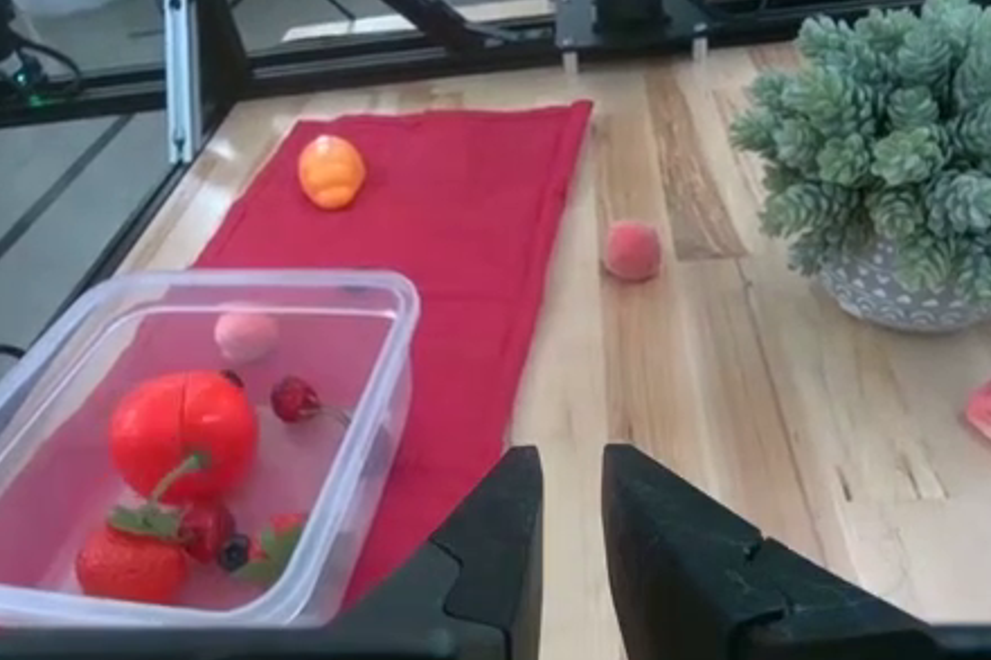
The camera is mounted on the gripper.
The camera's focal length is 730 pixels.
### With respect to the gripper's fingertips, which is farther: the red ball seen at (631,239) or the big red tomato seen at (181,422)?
the red ball

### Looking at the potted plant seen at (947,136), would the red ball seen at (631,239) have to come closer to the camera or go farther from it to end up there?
closer

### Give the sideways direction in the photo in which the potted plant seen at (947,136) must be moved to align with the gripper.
left

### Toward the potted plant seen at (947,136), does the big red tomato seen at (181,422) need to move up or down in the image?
up

